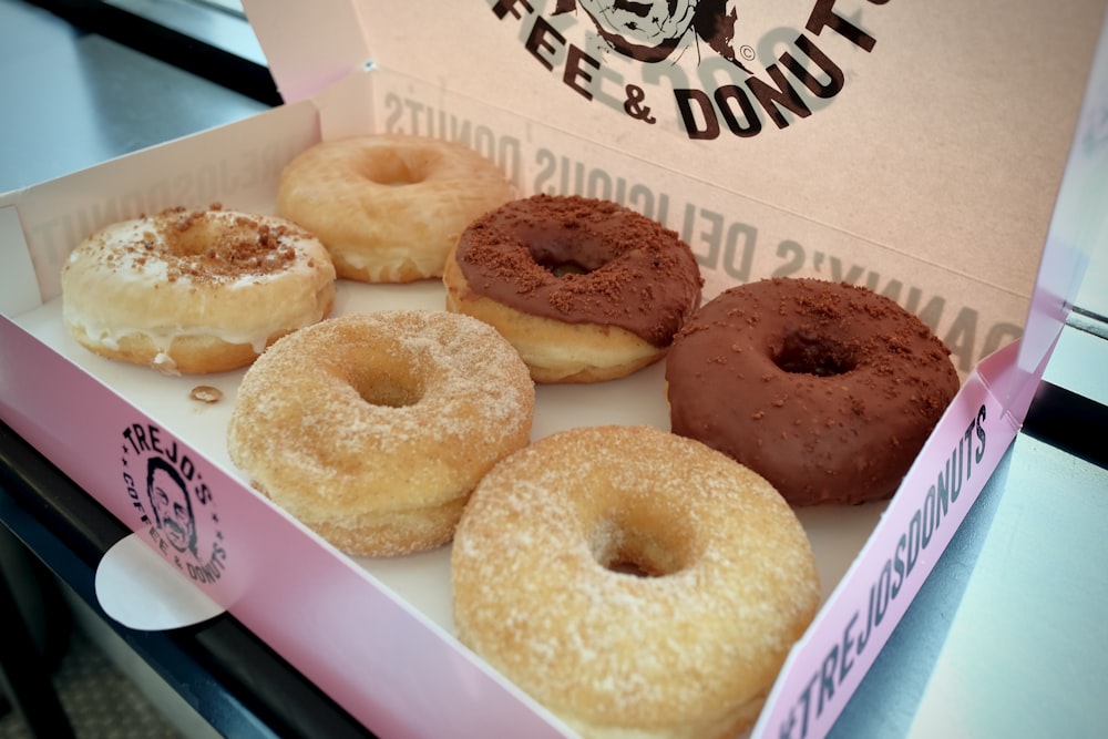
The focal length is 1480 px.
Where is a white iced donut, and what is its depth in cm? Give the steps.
Pixel: (194, 288)
Opposite edges: (63, 299), (334, 275)
Size in pixels = √((334 − 63)² + (299 − 275)²) = 272 px
Real size ≈ 9.1 cm
Depth = focal length × real size ÷ size in pixels = 1480 × 9.1 ÷ 272 = 49.5 cm
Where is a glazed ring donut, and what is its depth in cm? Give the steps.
Pixel: (380, 423)
Opposite edges: (232, 459), (533, 388)
Size in pixels = √((533 − 232)² + (459 − 388)²) = 309 px
Real size ≈ 9.1 cm
Depth = focal length × real size ÷ size in pixels = 1480 × 9.1 ÷ 309 = 43.6 cm
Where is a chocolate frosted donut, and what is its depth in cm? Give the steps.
Pixel: (810, 386)
Opposite edges: (666, 361), (943, 410)
Size in pixels = √((943 − 666)² + (410 − 361)²) = 281 px
Real size ≈ 8.4 cm
Depth = focal length × real size ÷ size in pixels = 1480 × 8.4 ÷ 281 = 44.2 cm
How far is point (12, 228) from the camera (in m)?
0.504
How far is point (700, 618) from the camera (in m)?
0.372
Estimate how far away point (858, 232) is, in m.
0.471
